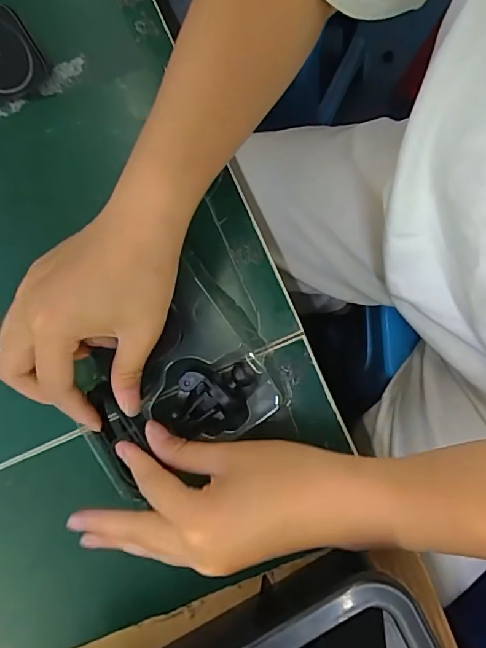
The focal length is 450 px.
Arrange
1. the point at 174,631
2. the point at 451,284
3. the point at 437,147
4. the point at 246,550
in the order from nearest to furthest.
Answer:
the point at 246,550, the point at 437,147, the point at 174,631, the point at 451,284

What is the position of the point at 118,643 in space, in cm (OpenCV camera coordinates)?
(-8.1, 21.2, 33.0)

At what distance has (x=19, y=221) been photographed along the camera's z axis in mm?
367

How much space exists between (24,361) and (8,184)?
0.568ft

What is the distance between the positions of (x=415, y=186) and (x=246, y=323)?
0.529ft

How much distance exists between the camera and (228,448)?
27.4 centimetres

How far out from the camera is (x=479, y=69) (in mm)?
232

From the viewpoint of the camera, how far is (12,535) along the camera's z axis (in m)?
0.35

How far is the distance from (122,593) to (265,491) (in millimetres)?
158

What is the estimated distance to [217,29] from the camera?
0.28 meters

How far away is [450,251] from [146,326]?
0.24 m

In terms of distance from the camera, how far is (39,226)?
36.5 cm

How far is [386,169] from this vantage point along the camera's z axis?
0.46 metres

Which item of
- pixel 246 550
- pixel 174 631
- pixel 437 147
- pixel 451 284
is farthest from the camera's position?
pixel 451 284

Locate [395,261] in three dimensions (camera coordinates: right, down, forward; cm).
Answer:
(13.2, -5.5, 37.4)

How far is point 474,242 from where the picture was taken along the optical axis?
0.28 meters

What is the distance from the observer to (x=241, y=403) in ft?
1.00

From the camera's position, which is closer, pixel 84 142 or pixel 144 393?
pixel 144 393

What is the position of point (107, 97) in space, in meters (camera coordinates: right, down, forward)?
(-0.109, -0.185, 0.368)

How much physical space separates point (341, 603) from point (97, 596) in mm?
187

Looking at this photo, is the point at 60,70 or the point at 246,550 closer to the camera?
the point at 246,550

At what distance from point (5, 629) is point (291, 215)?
0.40 m
